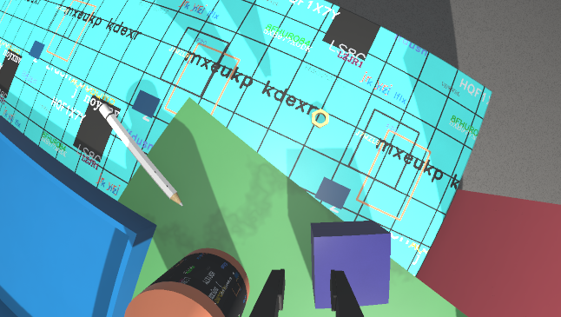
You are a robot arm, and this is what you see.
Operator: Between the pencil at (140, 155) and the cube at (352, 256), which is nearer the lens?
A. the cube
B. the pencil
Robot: A. the cube
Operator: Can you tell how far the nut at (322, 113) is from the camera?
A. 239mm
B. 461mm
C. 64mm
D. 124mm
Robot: A. 239mm
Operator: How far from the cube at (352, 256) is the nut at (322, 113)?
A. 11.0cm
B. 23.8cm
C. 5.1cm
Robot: A. 11.0cm
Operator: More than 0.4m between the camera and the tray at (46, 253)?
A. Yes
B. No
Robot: B. No
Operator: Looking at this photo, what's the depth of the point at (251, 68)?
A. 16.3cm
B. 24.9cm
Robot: B. 24.9cm
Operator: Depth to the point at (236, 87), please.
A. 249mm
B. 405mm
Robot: A. 249mm
